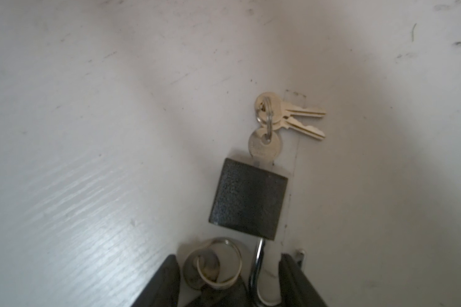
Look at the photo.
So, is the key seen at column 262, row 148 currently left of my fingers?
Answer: No.
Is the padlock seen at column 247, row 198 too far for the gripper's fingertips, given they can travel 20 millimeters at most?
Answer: Yes.
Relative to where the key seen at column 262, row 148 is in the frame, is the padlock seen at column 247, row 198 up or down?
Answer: down
